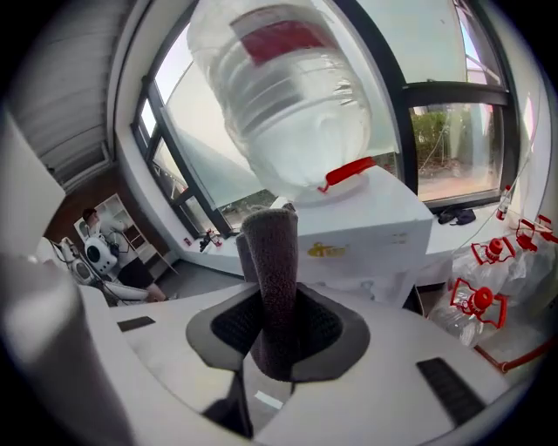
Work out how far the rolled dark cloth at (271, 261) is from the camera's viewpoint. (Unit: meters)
0.088
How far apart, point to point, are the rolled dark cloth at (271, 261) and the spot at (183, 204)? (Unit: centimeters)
232.7
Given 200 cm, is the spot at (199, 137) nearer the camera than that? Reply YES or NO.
YES.
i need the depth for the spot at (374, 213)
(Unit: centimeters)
15.6
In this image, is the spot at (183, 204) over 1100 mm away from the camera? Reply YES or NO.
YES.
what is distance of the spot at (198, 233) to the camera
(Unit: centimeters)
206.9
